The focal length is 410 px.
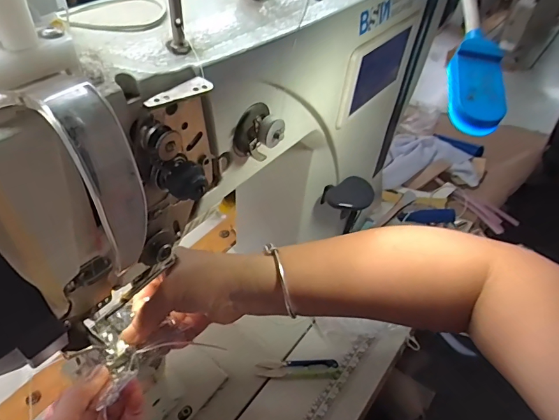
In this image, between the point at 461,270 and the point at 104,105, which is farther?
the point at 461,270

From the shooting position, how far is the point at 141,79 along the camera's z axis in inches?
8.15

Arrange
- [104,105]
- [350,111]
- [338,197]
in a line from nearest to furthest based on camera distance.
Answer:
[104,105] < [350,111] < [338,197]

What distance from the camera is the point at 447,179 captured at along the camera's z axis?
31.58 inches

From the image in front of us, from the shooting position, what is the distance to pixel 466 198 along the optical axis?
752mm

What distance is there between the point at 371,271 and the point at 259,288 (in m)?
0.088

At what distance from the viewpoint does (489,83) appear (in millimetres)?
235

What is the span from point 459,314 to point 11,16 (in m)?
0.323

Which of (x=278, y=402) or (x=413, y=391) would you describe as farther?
(x=413, y=391)

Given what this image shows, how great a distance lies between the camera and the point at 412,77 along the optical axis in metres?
0.516

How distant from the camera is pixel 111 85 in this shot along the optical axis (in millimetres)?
197

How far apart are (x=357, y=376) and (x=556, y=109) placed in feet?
3.830

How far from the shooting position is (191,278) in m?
0.314

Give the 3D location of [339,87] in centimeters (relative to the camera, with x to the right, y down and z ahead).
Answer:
(5.3, -10.9, 36.4)

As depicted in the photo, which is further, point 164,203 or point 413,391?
point 413,391

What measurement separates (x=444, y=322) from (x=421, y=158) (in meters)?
0.552

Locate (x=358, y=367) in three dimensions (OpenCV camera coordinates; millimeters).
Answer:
(102, 204, 529)

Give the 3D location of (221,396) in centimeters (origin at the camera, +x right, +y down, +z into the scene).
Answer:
(-7.1, 22.7, 49.7)

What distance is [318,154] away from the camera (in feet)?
1.430

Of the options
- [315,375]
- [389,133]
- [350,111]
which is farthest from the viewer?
[389,133]

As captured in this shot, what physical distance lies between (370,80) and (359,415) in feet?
1.249

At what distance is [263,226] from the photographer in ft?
1.797

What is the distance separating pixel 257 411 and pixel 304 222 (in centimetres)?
23.2
